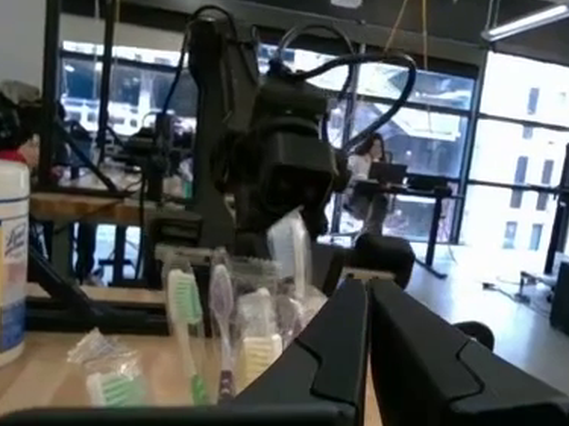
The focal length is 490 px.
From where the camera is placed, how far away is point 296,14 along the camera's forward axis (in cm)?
439.6

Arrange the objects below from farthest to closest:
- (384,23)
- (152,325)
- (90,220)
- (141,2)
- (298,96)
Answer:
(384,23), (141,2), (90,220), (152,325), (298,96)

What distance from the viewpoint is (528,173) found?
490.1 centimetres

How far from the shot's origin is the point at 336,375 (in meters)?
0.064

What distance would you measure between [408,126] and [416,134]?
0.108m

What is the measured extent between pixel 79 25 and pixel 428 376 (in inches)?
162.00

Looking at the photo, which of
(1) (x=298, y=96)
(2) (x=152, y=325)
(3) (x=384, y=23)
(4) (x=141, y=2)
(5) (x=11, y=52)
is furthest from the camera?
(3) (x=384, y=23)

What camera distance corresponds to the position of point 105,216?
5.222 ft

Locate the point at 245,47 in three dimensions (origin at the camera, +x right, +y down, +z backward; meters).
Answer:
(-0.043, -0.186, -0.565)

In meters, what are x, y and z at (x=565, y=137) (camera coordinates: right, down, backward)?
(2.901, -0.785, -4.856)

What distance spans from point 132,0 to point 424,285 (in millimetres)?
3287

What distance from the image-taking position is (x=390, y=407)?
0.085 meters

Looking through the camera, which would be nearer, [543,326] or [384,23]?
[543,326]

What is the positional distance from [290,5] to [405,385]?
4.689 meters

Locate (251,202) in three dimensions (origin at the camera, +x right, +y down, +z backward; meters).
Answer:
(-0.024, -0.008, -0.369)

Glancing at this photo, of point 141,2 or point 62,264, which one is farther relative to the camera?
point 141,2

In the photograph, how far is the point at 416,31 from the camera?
15.006 ft

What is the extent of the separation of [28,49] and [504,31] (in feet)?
12.634

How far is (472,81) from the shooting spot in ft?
15.565

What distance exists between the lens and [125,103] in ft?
13.800

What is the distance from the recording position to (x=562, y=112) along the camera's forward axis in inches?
190.10

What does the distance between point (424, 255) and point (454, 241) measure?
21.86 inches

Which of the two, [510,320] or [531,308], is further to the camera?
[531,308]
